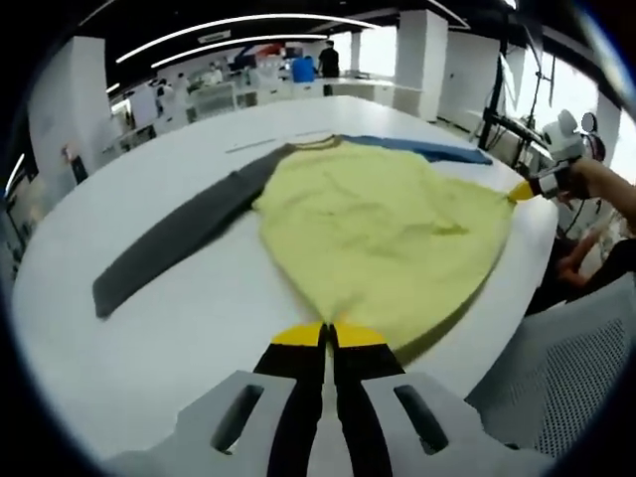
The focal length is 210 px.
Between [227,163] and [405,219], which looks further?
[227,163]

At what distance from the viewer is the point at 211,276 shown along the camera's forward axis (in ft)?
0.63

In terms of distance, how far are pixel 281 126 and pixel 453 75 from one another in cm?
520.7

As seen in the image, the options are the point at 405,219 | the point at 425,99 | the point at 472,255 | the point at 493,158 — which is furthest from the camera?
the point at 425,99

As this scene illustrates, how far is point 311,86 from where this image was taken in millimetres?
2030

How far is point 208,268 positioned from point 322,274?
0.405ft

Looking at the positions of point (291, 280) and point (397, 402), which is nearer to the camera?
point (397, 402)

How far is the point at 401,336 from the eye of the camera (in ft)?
0.46

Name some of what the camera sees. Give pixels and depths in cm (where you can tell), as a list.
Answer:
- white round table (160, 328): 14.2 cm
- grey mesh chair (567, 367)
- thin pale strip (255, 145): 44.1 cm

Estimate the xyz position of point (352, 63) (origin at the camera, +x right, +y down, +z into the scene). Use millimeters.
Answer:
(717, -4839, 4534)

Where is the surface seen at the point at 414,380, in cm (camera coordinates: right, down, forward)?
(3.0, 5.1, 5.5)

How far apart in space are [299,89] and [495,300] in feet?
8.37

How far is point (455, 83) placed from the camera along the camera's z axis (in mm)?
3239

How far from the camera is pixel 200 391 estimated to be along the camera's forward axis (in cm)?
11.0

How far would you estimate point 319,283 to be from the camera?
0.17 m

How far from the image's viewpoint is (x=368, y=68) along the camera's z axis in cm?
429.3

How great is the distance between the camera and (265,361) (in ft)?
0.24

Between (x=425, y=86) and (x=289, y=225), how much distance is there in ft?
14.88
